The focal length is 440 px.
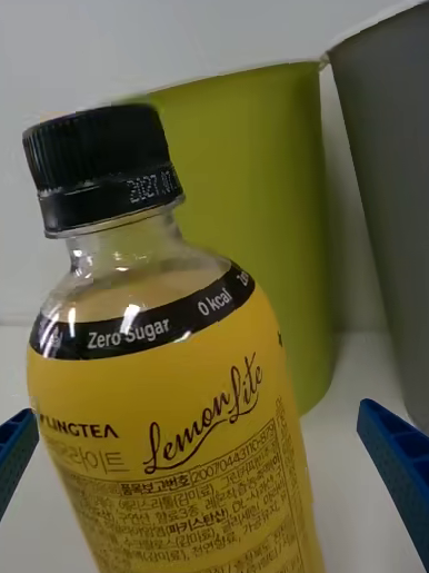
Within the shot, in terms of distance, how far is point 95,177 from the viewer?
82 mm

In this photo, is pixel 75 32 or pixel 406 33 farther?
pixel 75 32

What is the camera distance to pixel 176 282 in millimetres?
89

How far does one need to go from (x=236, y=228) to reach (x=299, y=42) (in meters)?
0.19

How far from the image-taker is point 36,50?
44.6 centimetres

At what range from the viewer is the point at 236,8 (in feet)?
1.15

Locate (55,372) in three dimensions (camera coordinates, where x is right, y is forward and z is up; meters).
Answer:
(-0.032, 0.086, -0.017)

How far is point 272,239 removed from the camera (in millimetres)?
259

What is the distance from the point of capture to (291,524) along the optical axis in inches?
4.05

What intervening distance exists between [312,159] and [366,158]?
2.17 inches

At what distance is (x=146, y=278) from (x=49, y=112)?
46.0 centimetres

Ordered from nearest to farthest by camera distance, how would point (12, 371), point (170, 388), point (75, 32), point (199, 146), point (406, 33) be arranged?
point (170, 388) → point (406, 33) → point (199, 146) → point (75, 32) → point (12, 371)

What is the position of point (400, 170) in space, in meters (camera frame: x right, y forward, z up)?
(0.085, 0.202, 0.053)

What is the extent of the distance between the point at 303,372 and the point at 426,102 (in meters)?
0.19

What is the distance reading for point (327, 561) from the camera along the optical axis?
0.679 feet

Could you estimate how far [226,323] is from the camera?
87 millimetres

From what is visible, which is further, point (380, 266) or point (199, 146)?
point (380, 266)

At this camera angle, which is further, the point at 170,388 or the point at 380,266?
the point at 380,266

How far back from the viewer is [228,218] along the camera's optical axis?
243 millimetres

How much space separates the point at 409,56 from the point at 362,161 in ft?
0.20

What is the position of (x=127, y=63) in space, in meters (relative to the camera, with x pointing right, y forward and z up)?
(-0.083, 0.410, 0.211)

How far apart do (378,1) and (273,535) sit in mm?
351

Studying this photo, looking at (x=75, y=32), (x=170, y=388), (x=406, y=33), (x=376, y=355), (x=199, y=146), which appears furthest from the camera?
(x=75, y=32)
